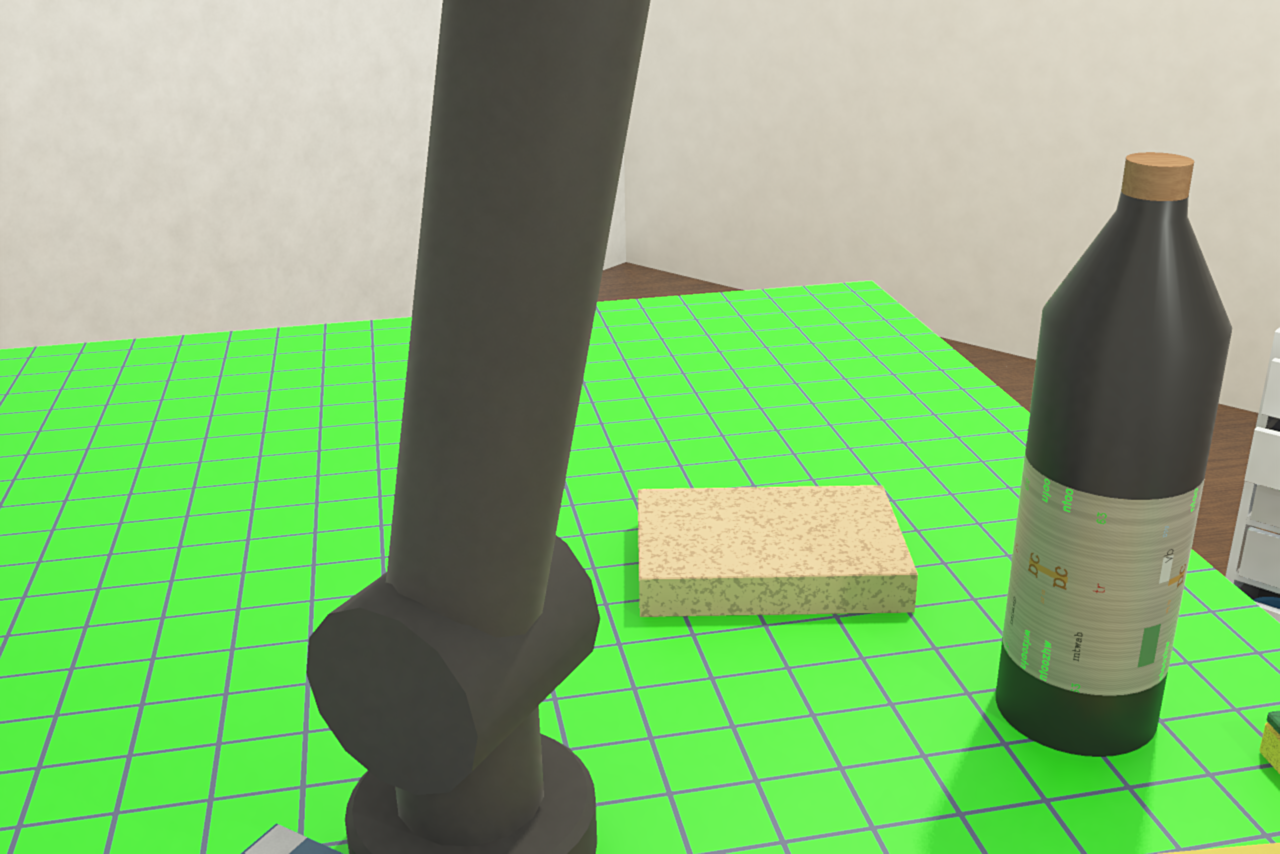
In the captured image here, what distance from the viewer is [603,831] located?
2.118 feet

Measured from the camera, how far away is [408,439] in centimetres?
50.9

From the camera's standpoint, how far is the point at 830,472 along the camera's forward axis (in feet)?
3.299

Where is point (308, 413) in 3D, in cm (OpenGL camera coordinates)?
(-28.7, 1.2, -112.2)

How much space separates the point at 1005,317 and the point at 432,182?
3134 millimetres

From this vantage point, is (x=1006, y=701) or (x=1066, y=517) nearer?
(x=1066, y=517)

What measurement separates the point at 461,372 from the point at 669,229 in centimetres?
363.2

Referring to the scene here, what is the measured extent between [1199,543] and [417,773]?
89.96 inches

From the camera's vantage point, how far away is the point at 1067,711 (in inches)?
27.01

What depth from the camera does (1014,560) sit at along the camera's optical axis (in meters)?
0.696

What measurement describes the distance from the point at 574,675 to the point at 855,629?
0.179 m

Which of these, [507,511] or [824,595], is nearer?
[507,511]

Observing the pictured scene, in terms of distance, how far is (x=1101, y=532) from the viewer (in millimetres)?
639

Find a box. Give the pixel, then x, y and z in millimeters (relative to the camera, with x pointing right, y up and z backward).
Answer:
(772, 552), at (86, -81, -837)

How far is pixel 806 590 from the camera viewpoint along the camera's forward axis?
815 millimetres

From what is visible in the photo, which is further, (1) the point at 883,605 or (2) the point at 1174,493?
(1) the point at 883,605

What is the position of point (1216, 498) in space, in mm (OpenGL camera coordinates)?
(1191, -148, -2676)

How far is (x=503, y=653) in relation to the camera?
541mm
